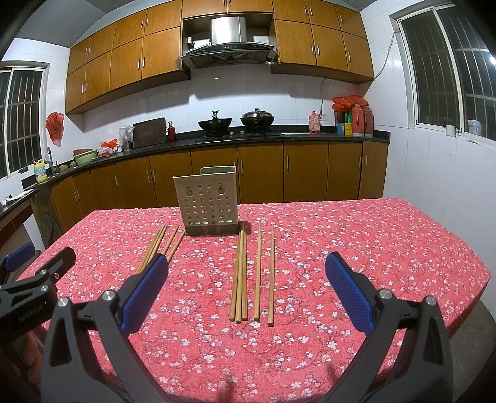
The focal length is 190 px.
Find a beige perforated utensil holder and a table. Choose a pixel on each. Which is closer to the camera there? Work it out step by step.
Beige perforated utensil holder: at (208, 201), depth ≈ 39.8 cm
Table: at (372, 241), depth ≈ 35.2 cm
Compare the depths: 35.2 < 39.8
Answer: table
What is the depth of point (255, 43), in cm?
123.1
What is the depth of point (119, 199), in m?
1.549
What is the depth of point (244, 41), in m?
1.334
